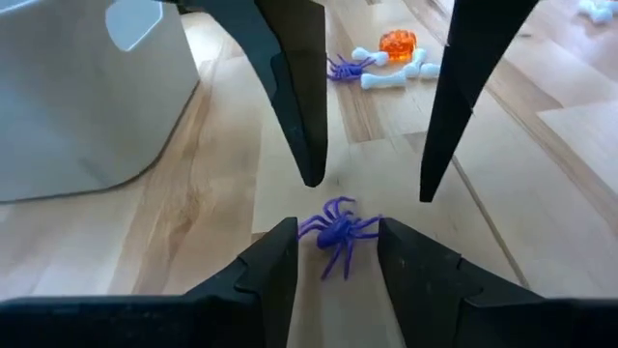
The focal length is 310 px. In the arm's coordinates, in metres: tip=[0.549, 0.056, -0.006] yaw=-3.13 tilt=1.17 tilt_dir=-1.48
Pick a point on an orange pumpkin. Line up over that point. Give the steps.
Orange pumpkin: at (398, 43)
Spot straight below the gripper: (342, 237)
Error right in the picture: about 0.047 m
Error up in the picture: about 0.133 m
Picture right, in the arm's axes = (cos(yaw), sin(yaw)) = (cos(-3.13), sin(-3.13)) = (-1.000, -0.012)
Picture up, in the arm's axes = (-sin(yaw), cos(yaw)) = (0.012, -1.000)
Move = error right * picture right + error up * picture up = 0.047 * (-1.000, -0.012) + 0.133 * (0.012, -1.000) = (-0.045, -0.134) m
Target = tip + move = (0.549, 0.056) + (-0.045, -0.134) = (0.504, -0.078) m
Length of the move = sqrt((-0.045)^2 + (-0.134)^2) = 0.141 m
Lined up already (within 0.02 m)? 0.141 >= 0.02, so no
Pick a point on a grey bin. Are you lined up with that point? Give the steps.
Grey bin: at (87, 97)
Spot straight below the gripper: (342, 237)
Error right in the picture: about -0.095 m
Error up in the picture: about 0.048 m
Picture right, in the arm's axes = (cos(yaw), sin(yaw)) = (cos(-3.13), sin(-3.13)) = (-1.000, -0.012)
Picture up, in the arm's axes = (-sin(yaw), cos(yaw)) = (0.012, -1.000)
Move = error right * picture right + error up * picture up = -0.095 * (-1.000, -0.012) + 0.048 * (0.012, -1.000) = (0.096, -0.047) m
Target = tip + move = (0.549, 0.056) + (0.096, -0.047) = (0.645, 0.009) m
Length of the move = sqrt(0.096^2 + (-0.047)^2) = 0.107 m
Lined up (within 0.02 m)? 0.107 >= 0.02, so no
